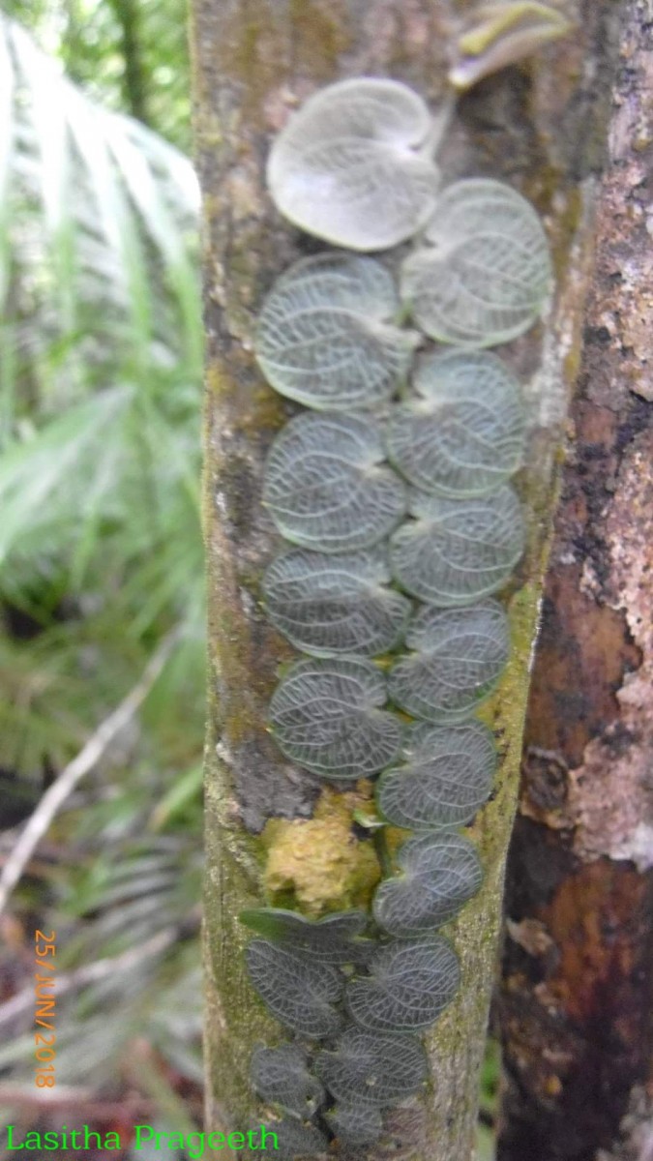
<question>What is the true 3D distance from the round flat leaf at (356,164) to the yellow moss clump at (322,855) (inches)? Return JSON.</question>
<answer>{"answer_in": 6.6}</answer>
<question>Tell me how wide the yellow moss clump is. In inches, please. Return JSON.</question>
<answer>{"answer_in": 1.3}</answer>
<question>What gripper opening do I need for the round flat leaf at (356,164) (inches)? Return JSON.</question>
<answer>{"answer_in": 1.4}</answer>
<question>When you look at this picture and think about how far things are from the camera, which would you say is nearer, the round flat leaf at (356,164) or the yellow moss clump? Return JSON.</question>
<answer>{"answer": "round flat leaf"}</answer>
